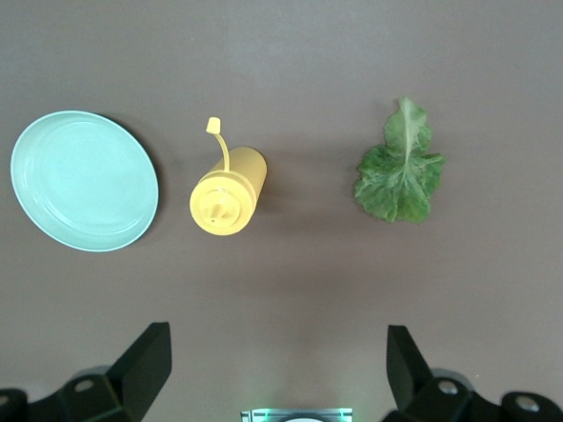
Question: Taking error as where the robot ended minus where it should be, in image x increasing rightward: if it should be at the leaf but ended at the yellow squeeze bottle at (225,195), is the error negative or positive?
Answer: negative

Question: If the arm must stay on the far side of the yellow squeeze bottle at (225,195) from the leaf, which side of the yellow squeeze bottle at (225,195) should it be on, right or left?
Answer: left

